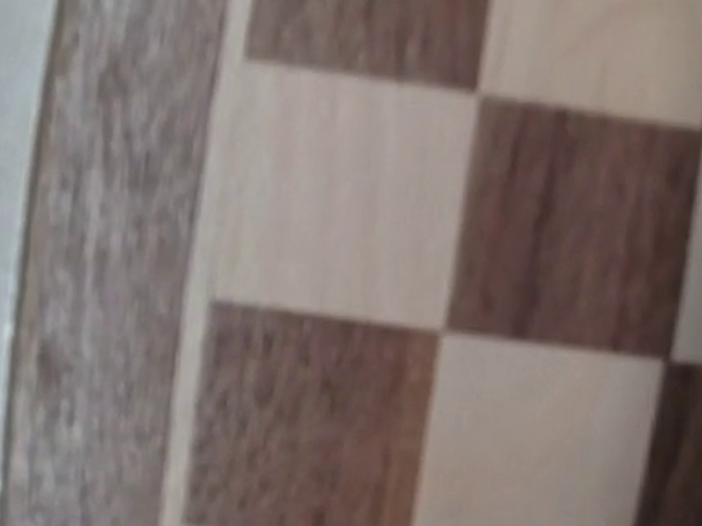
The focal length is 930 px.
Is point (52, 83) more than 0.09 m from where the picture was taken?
yes

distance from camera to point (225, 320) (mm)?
118 mm or so.

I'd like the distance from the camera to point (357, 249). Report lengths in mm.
About 117 mm from the camera.

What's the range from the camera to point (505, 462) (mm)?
Its depth is about 118 mm.

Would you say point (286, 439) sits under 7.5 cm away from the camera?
no

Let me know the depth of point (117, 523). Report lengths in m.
Approximately 0.121 m.

